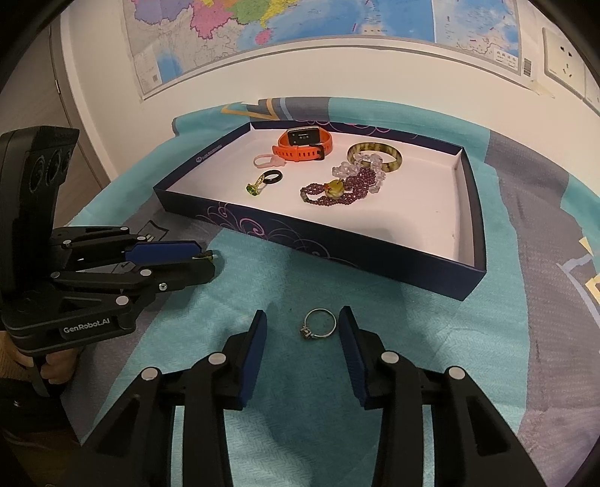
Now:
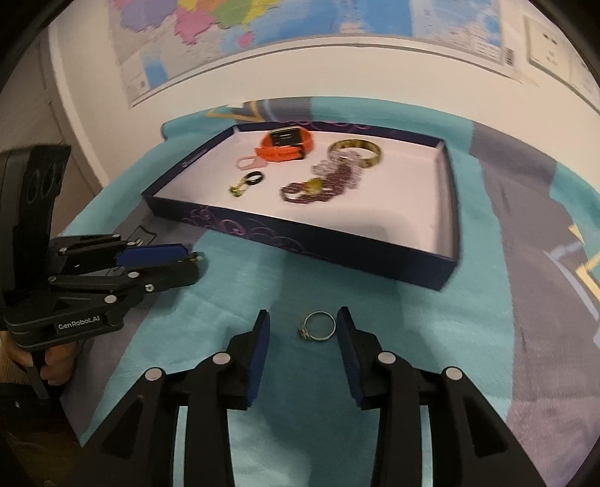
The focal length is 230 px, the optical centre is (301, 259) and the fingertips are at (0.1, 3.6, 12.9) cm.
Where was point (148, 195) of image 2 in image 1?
[160, 189]
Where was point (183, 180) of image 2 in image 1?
[198, 175]
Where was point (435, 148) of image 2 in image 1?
[454, 155]
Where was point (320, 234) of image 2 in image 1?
[344, 239]
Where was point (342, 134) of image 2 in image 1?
[362, 137]
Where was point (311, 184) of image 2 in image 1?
[333, 185]
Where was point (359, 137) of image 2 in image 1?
[379, 140]
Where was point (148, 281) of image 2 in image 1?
[162, 280]
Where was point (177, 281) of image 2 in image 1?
[191, 280]
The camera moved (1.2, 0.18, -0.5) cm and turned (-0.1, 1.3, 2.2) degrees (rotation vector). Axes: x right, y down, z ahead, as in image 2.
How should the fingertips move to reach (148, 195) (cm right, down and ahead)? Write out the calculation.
Same point in image 1: (160, 189)
Lens distortion: too large to triangulate
Depth by eye ≈ 20.0 cm
Right of the camera ≈ -16.4 cm
Down from the camera ≈ -6.9 cm
Offset = (right, down, depth) − fingertips = (-16.4, -6.9, 20.0) − (0.1, 3.6, 12.9) = (-16.5, -10.5, 7.1) cm
Between the fingers? no
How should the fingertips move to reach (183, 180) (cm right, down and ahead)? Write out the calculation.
Same point in image 1: (198, 175)
Lens distortion: too large to triangulate
Depth by eye ≈ 24.8 cm
Right of the camera ≈ -14.7 cm
Down from the camera ≈ -9.9 cm
Offset = (right, down, depth) − fingertips = (-14.7, -9.9, 24.8) − (0.1, 3.6, 12.9) = (-14.8, -13.5, 11.9) cm
Between the fingers? no
